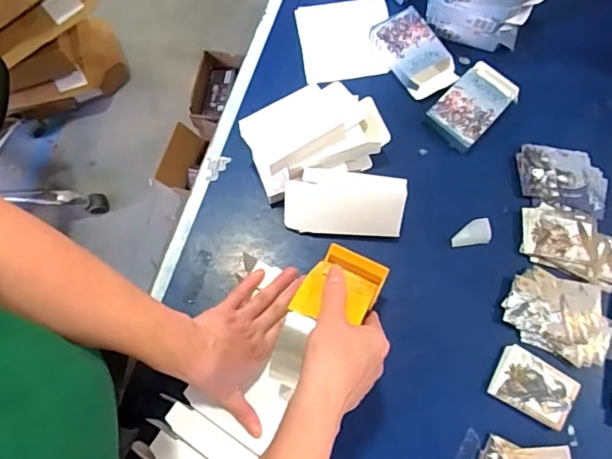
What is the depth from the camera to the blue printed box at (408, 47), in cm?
74.4
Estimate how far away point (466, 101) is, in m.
0.708
